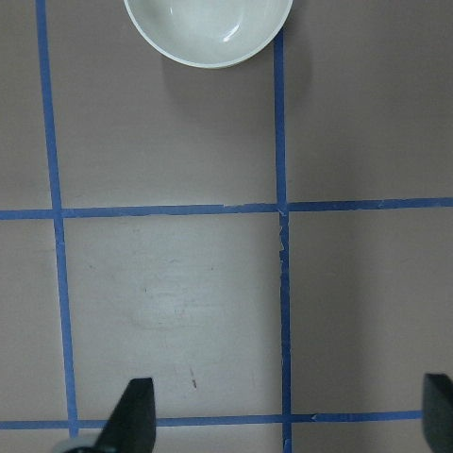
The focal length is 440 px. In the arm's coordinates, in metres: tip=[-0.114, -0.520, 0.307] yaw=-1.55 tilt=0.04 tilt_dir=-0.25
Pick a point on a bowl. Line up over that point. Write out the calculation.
Bowl: at (202, 33)
Where the gripper would land: (262, 260)
Offset right in the image ≈ -0.056 m
Offset up in the image ≈ 0.237 m
Image right, in the arm's axes = (cos(yaw), sin(yaw)) = (cos(-1.55), sin(-1.55)) = (0.021, -1.000)
Image up, in the arm's axes = (-sin(yaw), cos(yaw)) = (1.000, 0.021)
Move = offset right × image right + offset up × image up = -0.056 × (0.021, -1.000) + 0.237 × (1.000, 0.021) = (0.236, 0.061) m
Goal = tip + move = (-0.114, -0.520) + (0.236, 0.061) = (0.122, -0.459) m
Length of the move = √(0.236² + 0.061²) = 0.244 m
Lined up before moving (within 0.02 m)? 0.244 ≥ 0.02, so no
